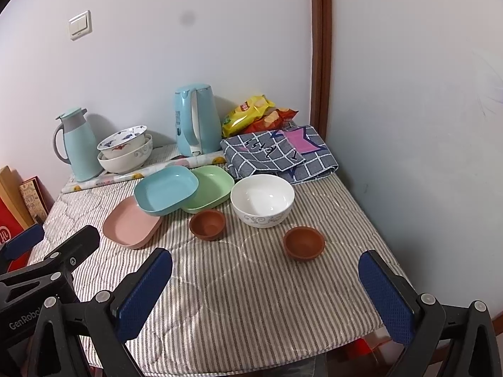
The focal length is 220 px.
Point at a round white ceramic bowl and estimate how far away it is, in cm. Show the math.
Position in the image: (262, 199)
Opposite edges: (230, 198), (292, 203)
Size in the image = sqrt((292 - 230)**2 + (203 - 198)**2) = 62 px
True size ~ 11.8 cm
Distance = focal length * true size / size in the image = 220 * 11.8 / 62 = 41.9 cm
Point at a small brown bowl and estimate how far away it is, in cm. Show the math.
Position in the image: (303, 243)
Opposite edges: (283, 243), (325, 243)
Size in the image = 325 - 283 = 42 px
True size ~ 7.2 cm
Distance = focal length * true size / size in the image = 220 * 7.2 / 42 = 37.7 cm
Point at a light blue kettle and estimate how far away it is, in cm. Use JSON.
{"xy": [199, 127], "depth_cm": 56.8}
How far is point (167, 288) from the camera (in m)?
0.317
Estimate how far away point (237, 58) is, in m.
0.622
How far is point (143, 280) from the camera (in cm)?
7.8
